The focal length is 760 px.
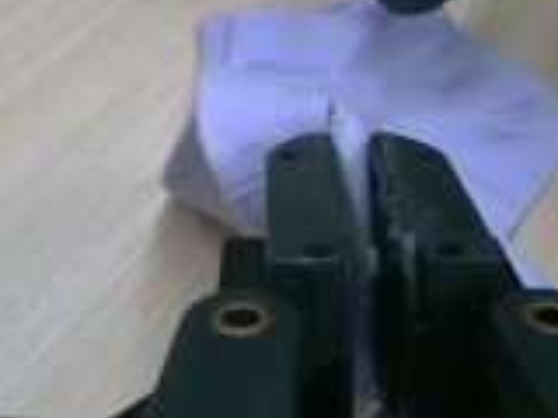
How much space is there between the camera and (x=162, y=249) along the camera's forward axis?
179 millimetres

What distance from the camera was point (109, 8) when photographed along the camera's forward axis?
0.207m

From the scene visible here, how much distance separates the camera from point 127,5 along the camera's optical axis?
0.210 metres

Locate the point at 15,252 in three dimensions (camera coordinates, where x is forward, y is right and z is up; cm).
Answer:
(17.0, -5.8, -0.9)

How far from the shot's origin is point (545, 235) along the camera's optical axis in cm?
20.8

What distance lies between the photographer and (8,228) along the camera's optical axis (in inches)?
6.76

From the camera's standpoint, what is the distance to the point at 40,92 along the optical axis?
19.0 centimetres

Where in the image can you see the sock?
(423, 81)

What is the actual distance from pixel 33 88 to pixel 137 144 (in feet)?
0.100

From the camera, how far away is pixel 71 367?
16.1 cm

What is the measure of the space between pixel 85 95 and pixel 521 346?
0.511 feet

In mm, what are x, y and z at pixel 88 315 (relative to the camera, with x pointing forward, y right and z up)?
(167, -41, -23)

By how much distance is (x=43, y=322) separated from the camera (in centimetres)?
16.4
